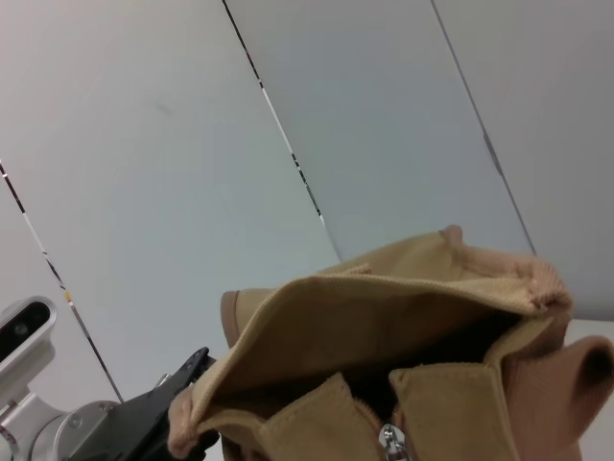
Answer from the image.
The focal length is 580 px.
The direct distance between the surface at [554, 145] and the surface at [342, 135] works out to 34.4 cm.
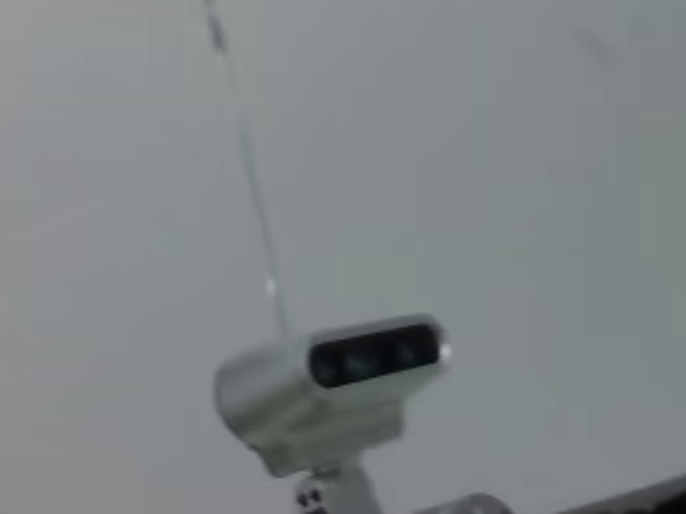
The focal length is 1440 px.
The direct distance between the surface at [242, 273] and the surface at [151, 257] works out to 5.5 cm.
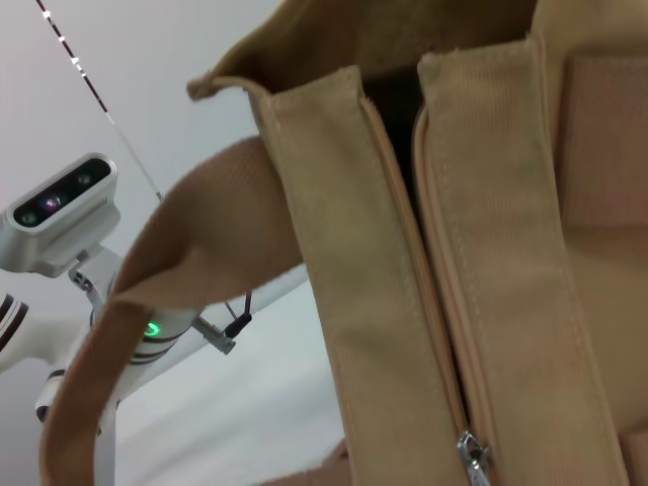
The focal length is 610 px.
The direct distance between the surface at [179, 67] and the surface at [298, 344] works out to 40.8 cm.
